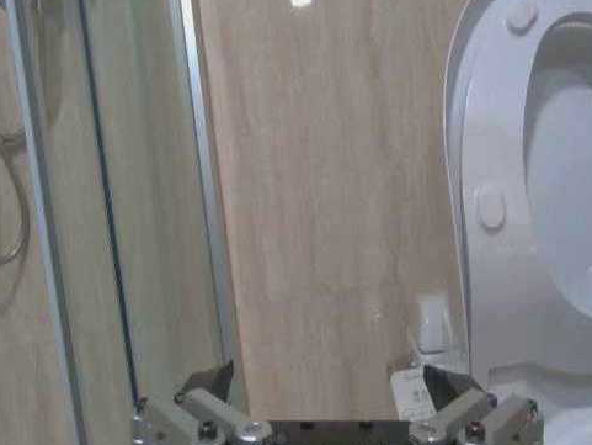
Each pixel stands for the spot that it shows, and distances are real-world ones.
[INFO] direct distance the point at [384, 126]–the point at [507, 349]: 48.0 centimeters
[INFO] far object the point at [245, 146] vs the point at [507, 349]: the point at [245, 146]
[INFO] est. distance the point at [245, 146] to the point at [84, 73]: 40.3 centimeters
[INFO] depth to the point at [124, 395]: 47.9 centimeters
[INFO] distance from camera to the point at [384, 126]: 87.7 centimeters
